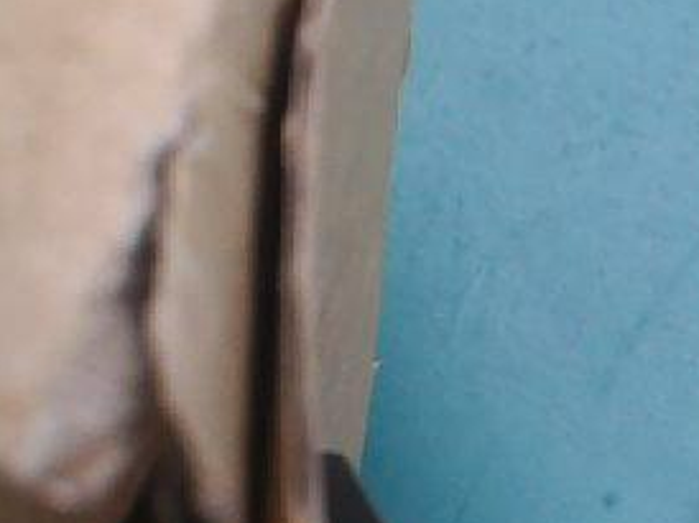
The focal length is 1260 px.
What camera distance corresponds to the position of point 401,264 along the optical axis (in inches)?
13.43

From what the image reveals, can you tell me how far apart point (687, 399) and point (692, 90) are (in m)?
0.082

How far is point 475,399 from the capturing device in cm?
33.6

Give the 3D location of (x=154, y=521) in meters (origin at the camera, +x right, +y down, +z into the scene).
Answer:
(-0.016, 0.021, 0.102)

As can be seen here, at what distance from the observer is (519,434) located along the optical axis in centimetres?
33.5

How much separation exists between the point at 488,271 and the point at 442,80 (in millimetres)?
54

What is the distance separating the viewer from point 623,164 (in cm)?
34.3

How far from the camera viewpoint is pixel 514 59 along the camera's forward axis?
34.8 cm

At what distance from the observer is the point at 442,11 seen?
0.351 meters

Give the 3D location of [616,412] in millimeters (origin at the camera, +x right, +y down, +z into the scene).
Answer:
(68, 39, 335)

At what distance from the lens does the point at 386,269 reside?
34.1 cm

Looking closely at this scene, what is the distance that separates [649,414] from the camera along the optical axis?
0.334 meters

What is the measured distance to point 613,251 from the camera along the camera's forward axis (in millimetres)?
340

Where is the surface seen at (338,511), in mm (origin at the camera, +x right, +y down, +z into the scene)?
(-1, 21, 108)
